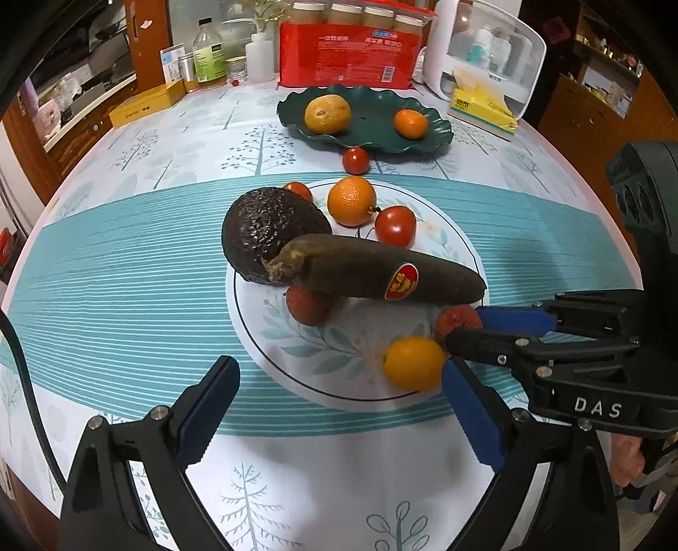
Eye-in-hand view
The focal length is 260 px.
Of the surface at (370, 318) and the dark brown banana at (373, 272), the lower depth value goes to the dark brown banana at (373, 272).
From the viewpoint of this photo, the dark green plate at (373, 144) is two hundred thirty-four millimetres away.
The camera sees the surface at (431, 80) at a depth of four hundred twenty-seven millimetres.
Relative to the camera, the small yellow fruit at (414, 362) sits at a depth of one hundred twenty-nine millimetres.
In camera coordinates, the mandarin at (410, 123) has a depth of two hundred sixty-nine millimetres.
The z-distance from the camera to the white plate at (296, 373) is one hundred forty-eight millimetres.
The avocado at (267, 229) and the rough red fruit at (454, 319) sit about one hundred nineteen millimetres from each other.
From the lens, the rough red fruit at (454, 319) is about one hundred forty-five millimetres away.
